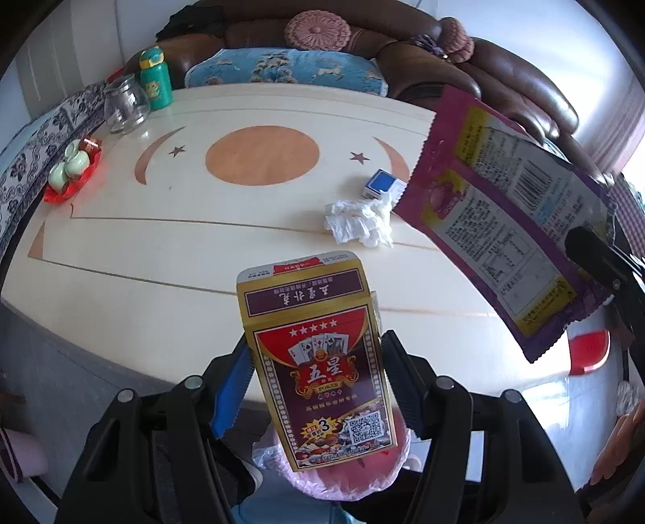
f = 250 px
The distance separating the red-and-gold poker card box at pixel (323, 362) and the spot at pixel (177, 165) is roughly 44.0 centimetres.
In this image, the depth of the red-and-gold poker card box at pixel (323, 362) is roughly 10.6 centimetres.
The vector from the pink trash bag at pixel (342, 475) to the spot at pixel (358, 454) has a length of 44.2 centimetres.
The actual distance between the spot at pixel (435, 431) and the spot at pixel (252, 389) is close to 21.6 centimetres.
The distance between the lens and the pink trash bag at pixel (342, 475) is 39.1 centimetres.
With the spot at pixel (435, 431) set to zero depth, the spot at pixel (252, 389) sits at 17.4 centimetres.
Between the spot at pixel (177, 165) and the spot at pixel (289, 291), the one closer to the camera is the spot at pixel (289, 291).
